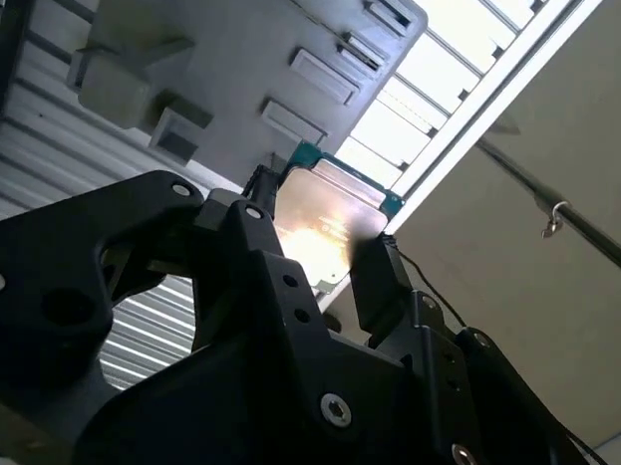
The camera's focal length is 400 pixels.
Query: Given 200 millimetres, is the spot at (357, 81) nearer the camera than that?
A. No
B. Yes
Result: A
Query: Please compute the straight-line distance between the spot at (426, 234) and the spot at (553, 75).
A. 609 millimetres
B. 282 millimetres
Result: A
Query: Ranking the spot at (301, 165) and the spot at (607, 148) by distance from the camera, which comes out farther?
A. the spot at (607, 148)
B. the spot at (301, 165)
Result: A
